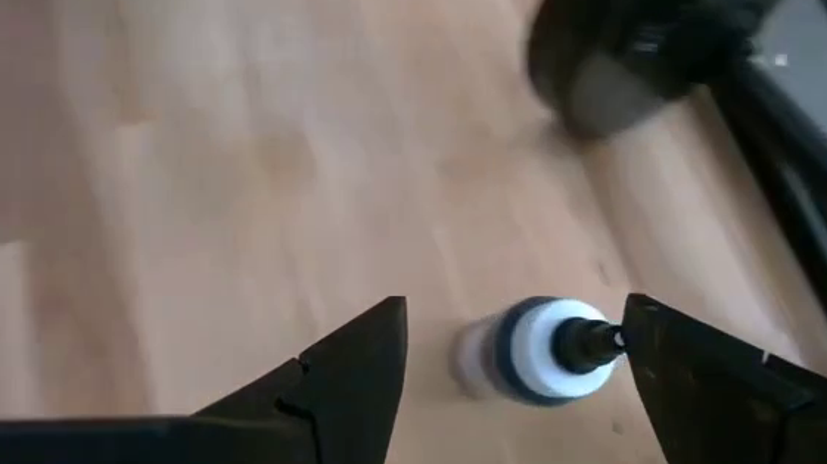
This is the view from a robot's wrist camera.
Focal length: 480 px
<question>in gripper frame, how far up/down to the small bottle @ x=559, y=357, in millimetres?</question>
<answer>down: 21</answer>
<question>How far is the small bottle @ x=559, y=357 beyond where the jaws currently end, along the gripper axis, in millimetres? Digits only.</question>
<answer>13</answer>
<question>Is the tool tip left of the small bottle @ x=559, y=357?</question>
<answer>Yes.</answer>
